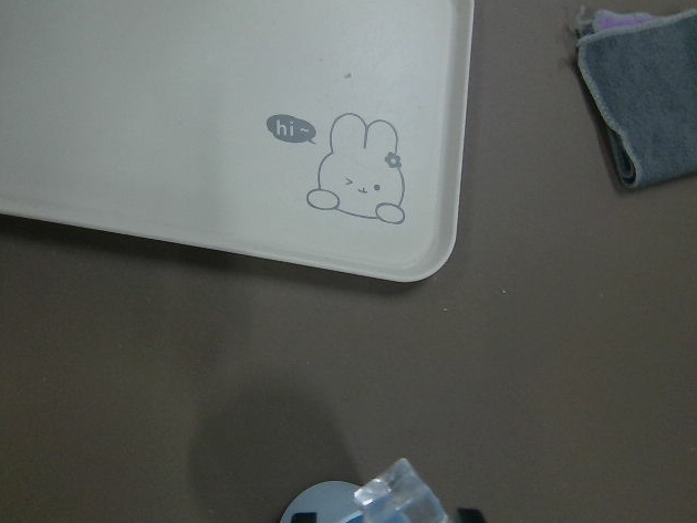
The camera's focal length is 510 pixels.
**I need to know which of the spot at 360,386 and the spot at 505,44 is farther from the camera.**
The spot at 505,44.

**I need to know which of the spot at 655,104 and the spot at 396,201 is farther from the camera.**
The spot at 655,104.

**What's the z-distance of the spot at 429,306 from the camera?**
12.0 in.

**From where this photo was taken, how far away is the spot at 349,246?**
11.6 in.

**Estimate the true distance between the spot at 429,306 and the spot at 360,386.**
2.5 in.

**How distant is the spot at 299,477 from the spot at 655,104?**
13.8 in.

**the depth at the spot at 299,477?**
10.5 in.

